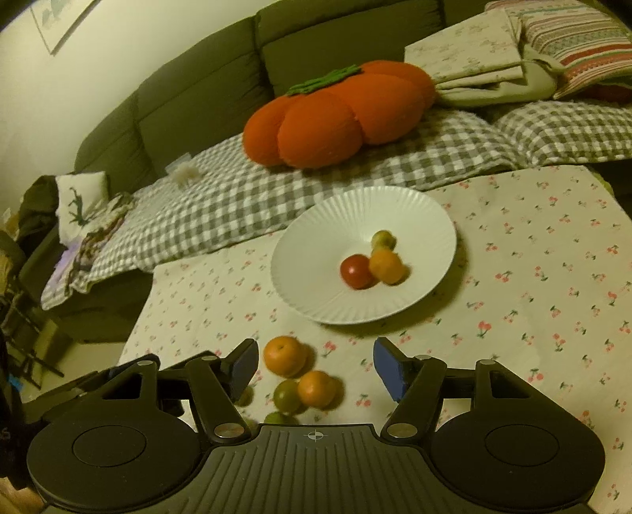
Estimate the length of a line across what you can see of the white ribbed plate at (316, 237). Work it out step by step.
Actual span ≈ 20.0 cm
Edges: (277, 294), (449, 216)
Apparent span = √((449 − 277)² + (294 − 216)²) = 189 px
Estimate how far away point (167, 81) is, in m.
0.821
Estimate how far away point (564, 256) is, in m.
0.231
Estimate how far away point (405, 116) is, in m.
0.359
